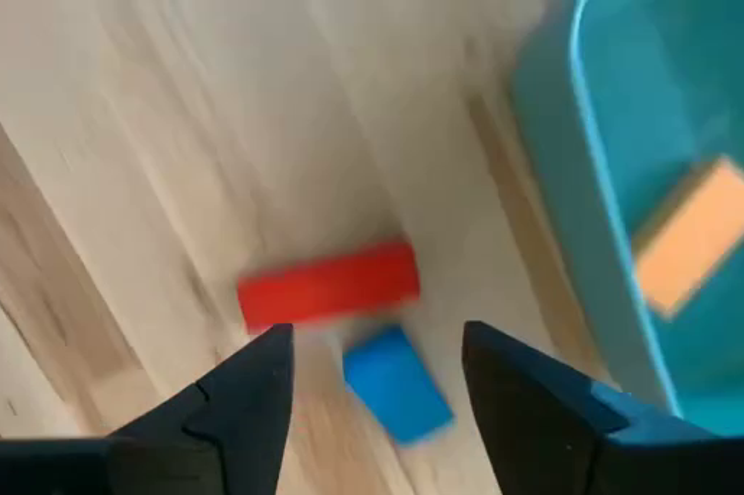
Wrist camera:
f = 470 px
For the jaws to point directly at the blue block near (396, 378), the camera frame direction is down.
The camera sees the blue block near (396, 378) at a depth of 202 millimeters.
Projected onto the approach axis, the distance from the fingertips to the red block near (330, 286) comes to 84 millimeters.
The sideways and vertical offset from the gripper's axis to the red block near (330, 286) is 14 millimeters to the left and 22 millimeters down.
